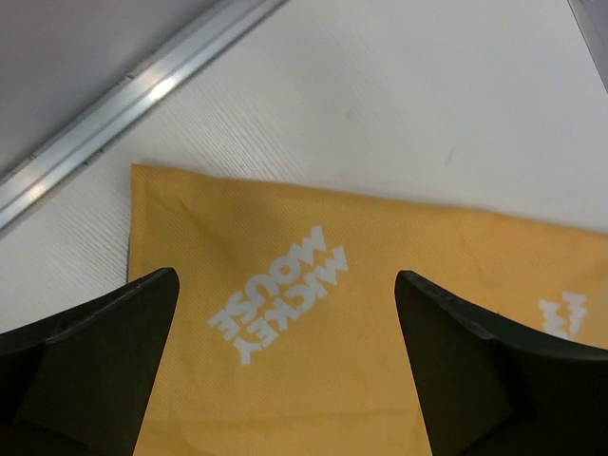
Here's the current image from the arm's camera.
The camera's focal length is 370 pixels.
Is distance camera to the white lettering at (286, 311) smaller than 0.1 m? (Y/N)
N
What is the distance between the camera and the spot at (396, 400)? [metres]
The spot at (396, 400) sits about 0.37 m away.
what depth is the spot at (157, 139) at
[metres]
Approximately 0.28 m.
